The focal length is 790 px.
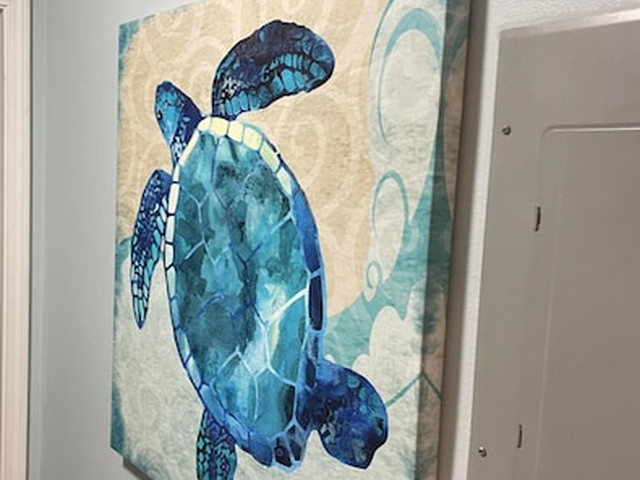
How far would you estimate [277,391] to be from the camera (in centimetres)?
105

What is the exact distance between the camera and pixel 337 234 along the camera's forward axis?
3.16 ft

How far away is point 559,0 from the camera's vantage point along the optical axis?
77cm

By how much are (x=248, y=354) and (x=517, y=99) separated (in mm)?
533

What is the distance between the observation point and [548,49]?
760 millimetres

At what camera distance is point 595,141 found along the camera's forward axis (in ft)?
2.37

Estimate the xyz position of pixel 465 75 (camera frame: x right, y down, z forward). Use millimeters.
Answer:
(152, -172, 846)

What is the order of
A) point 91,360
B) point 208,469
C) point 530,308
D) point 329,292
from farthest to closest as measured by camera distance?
point 91,360 → point 208,469 → point 329,292 → point 530,308

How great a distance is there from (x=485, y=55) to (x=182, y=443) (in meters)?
0.81

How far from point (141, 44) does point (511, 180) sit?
33.1 inches

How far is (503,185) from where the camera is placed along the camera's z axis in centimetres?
80

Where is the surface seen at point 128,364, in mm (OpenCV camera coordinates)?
(-360, 234, 1454)

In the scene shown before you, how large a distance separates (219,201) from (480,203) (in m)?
0.47

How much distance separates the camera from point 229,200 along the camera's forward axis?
1.17 meters

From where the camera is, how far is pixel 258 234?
3.62 ft

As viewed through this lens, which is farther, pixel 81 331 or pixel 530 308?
pixel 81 331

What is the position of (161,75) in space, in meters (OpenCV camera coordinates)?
(-0.27, -0.28, 1.34)

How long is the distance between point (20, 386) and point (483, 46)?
62.3 inches

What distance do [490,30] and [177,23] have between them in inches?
24.9

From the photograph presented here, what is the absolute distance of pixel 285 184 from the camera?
3.46 feet

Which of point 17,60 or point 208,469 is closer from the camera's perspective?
point 208,469

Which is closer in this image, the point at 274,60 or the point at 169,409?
the point at 274,60

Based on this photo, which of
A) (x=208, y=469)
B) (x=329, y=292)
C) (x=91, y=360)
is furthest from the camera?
(x=91, y=360)
